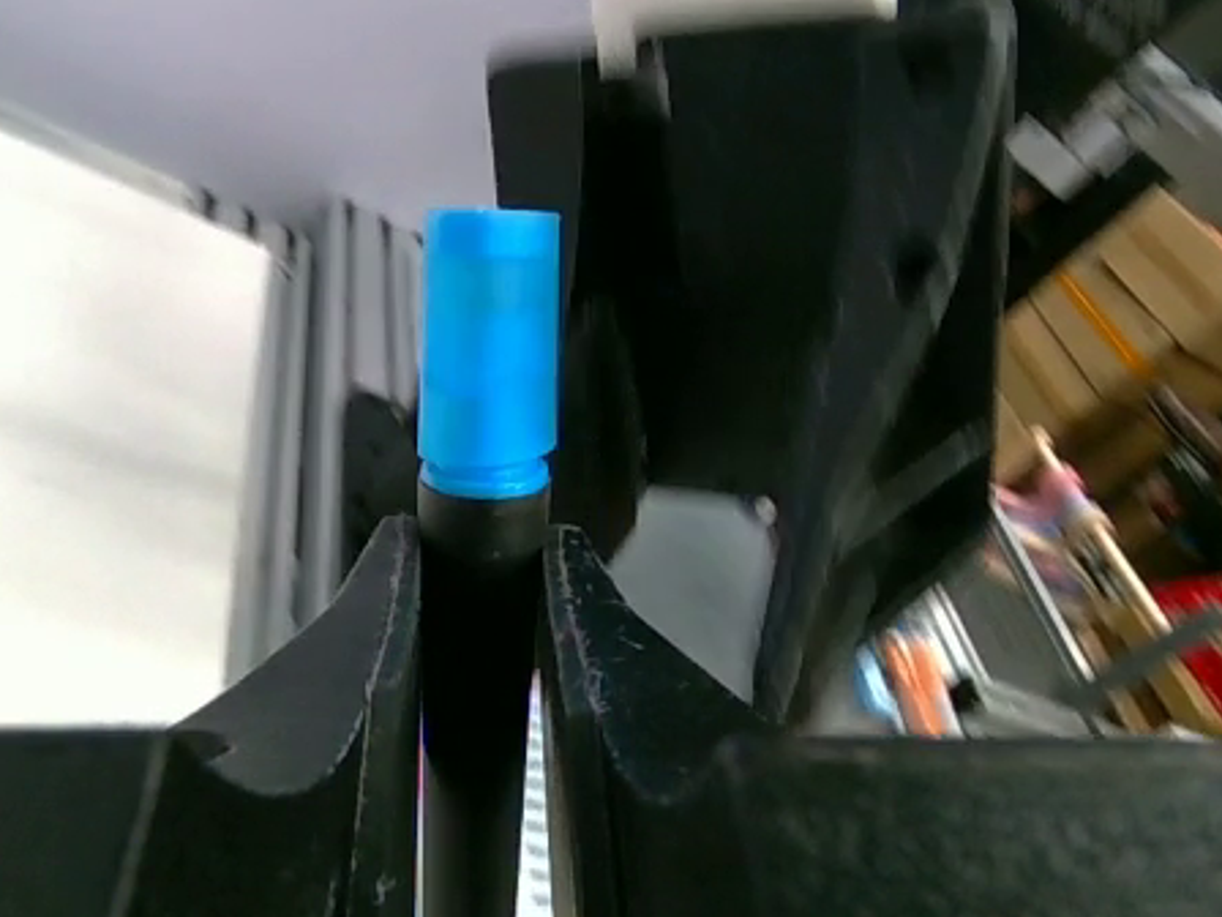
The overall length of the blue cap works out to 3.5 centimeters.
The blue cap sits 12.8 centimeters from the camera.
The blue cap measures 1.7 centimeters across.
